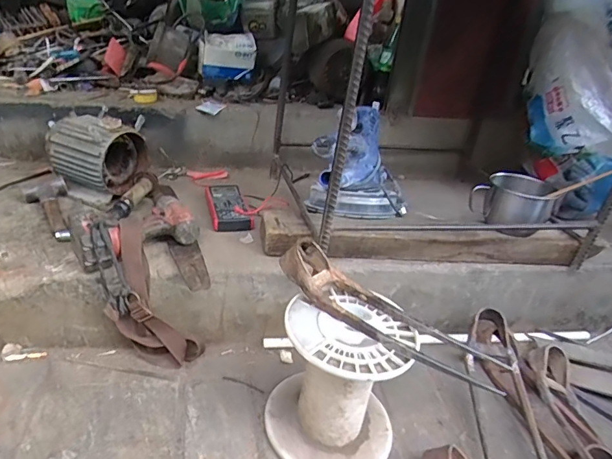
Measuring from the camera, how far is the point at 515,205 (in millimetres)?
987

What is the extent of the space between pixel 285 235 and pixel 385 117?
74.4 cm

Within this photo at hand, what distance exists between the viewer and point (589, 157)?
48.15 inches

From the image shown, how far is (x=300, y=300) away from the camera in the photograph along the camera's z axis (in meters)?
0.722

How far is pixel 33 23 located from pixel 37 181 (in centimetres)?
105.9

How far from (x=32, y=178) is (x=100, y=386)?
1.928 feet

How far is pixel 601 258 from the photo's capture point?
3.475 ft

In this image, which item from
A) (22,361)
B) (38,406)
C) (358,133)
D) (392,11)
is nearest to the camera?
(38,406)

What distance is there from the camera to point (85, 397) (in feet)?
2.537

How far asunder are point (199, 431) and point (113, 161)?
27.05 inches

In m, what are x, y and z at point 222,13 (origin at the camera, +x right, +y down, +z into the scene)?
(-0.275, -0.704, 1.436)

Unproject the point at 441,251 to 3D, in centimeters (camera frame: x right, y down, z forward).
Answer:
(28.8, 4.8, 97.9)

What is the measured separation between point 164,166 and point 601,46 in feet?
4.287

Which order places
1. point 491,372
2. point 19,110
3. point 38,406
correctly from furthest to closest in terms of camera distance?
point 19,110 > point 491,372 > point 38,406

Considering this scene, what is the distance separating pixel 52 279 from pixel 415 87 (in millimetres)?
1175

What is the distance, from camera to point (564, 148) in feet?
4.169

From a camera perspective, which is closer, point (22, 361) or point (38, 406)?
point (38, 406)

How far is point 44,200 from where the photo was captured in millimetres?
982

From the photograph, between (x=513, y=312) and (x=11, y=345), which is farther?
(x=513, y=312)

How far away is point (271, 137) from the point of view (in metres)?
1.343

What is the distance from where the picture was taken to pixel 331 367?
607 mm

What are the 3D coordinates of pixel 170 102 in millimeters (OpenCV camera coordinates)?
(-398, -372, 1285)

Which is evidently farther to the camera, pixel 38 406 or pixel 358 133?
pixel 358 133
